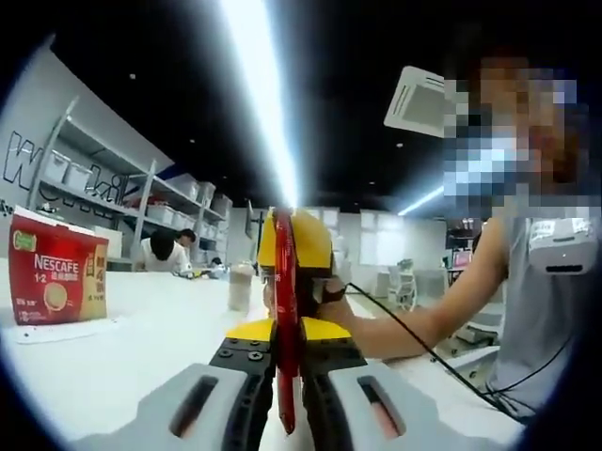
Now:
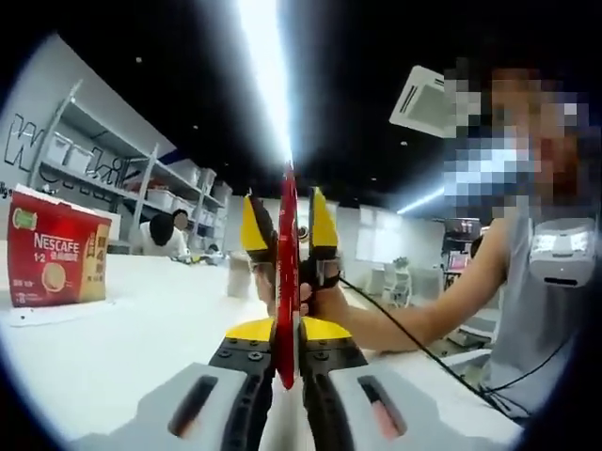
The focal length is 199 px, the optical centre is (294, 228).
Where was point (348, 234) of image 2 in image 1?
[351, 239]
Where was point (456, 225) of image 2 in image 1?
[457, 222]
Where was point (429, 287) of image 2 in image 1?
[434, 288]
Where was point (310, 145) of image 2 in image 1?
[307, 152]
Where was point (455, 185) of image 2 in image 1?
[455, 185]
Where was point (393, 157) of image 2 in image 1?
[390, 159]
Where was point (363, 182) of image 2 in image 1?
[362, 187]
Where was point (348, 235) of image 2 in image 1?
[351, 240]
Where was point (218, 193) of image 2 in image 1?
[218, 206]
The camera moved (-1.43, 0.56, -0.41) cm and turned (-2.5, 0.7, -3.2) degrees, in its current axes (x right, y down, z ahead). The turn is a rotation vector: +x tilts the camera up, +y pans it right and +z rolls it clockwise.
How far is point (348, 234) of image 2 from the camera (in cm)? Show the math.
In image 1: (351, 239)
Lens distortion: small
Corrected for the turn = (351, 239) rotated by (2.5, -0.7, 3.2) degrees = (348, 233)
Disparity in y = 233 - 234 = -1 px, too small to triangulate
Depth: about 478.5 cm
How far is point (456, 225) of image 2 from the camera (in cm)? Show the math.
In image 1: (457, 222)
Lens distortion: too large to triangulate
Depth: about 207.9 cm
